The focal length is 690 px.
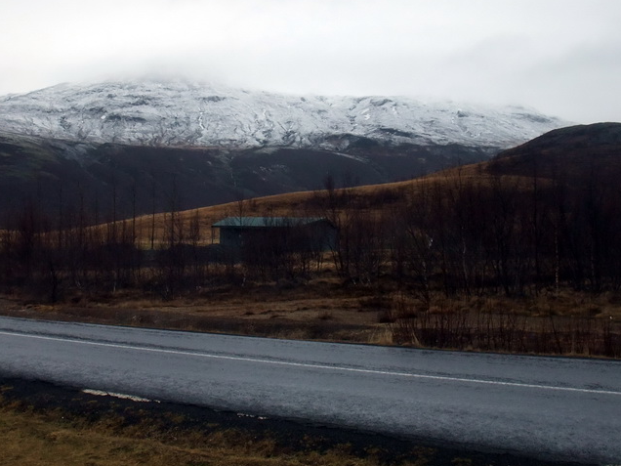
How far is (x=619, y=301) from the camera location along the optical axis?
120ft

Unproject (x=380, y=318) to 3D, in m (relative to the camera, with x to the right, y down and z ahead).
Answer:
(2.68, 3.34, 27.85)

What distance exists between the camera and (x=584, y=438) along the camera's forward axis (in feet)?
30.6

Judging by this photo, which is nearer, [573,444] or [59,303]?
[573,444]

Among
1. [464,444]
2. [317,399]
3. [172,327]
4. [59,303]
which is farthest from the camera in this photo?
[59,303]

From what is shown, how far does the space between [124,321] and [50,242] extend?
25561mm

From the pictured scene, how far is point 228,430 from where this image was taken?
9.45 m

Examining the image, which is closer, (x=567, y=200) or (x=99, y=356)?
(x=99, y=356)

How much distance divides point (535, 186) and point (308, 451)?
36.5 metres

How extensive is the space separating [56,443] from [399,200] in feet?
240

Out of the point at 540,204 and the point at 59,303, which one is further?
the point at 540,204

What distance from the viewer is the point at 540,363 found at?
47.7ft

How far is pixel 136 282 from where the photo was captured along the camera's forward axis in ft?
140

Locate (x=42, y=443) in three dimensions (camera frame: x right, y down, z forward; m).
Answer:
(-3.50, 2.74, 8.94)

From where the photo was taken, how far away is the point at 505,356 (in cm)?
1552

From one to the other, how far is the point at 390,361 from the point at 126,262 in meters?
33.1

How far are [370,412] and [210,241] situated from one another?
66423 mm

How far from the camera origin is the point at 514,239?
135 ft

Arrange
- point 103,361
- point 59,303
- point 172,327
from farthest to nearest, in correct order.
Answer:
point 59,303 > point 172,327 > point 103,361

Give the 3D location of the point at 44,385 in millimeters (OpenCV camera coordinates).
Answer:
(-4671, 2679, 11949)

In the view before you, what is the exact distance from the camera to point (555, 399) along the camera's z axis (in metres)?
11.4

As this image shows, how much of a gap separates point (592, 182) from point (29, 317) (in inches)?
1360

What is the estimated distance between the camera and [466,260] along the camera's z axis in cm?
4223
